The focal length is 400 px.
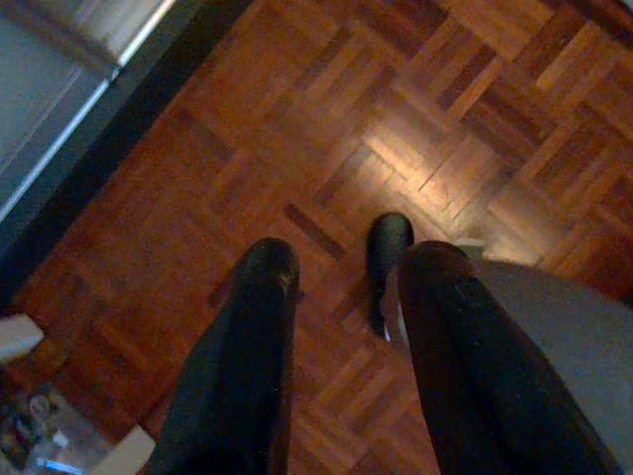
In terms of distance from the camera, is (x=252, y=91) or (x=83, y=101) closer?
(x=83, y=101)

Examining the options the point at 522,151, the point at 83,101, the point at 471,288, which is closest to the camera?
the point at 471,288

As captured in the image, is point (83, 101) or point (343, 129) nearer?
point (83, 101)

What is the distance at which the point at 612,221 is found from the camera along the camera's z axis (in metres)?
0.628

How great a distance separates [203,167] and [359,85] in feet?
0.927

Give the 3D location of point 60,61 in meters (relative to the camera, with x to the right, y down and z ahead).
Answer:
(-0.316, -0.216, 0.488)

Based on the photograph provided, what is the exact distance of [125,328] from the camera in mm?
670

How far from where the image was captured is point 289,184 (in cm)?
64.7

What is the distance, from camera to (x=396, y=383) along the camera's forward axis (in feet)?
2.129

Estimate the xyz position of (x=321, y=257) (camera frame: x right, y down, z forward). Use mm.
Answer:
(4, 31, 649)

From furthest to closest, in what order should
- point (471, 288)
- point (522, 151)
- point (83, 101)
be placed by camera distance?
1. point (522, 151)
2. point (83, 101)
3. point (471, 288)

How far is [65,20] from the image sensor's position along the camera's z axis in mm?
474

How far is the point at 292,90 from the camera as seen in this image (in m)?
0.642

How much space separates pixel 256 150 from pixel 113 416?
1.645 ft

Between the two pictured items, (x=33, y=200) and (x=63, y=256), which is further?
(x=63, y=256)

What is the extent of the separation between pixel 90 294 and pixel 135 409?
0.205 metres

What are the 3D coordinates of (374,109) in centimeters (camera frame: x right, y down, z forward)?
(8.7, -20.5, 63.9)

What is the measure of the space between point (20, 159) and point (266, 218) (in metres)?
0.346

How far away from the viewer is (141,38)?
0.544m

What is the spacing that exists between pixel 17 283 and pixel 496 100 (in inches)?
32.83

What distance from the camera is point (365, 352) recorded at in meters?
0.650

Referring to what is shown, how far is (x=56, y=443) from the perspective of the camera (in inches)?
25.26

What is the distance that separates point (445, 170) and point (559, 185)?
0.179 m
